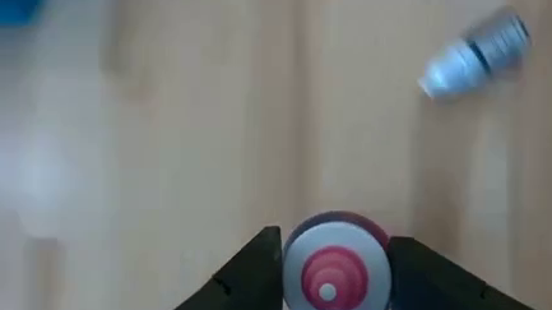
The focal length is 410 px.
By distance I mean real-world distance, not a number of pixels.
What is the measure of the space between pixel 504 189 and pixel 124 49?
0.218 m

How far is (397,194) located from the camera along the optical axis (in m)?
0.194

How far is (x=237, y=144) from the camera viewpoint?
221 mm

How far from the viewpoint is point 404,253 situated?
91 mm

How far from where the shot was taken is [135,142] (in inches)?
9.39

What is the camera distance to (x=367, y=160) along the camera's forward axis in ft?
0.657

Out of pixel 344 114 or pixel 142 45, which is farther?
pixel 142 45

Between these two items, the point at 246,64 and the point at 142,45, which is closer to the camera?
the point at 246,64

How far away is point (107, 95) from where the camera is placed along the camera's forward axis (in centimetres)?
24.8

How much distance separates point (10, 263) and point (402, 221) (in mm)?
228

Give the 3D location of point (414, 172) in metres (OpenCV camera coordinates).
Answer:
(0.067, 0.009, 0.193)

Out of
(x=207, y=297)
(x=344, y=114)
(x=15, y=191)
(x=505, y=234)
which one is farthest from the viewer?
(x=15, y=191)

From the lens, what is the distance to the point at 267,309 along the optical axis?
72 millimetres

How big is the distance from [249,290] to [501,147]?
0.159 m

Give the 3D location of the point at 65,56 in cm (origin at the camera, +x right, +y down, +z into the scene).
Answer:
(-12.6, -5.9, 26.1)

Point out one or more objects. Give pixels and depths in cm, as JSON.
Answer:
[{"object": "red food coloring bottle", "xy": [335, 287], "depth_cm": 9.0}]

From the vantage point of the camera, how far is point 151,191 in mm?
232

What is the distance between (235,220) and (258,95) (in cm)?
6.7
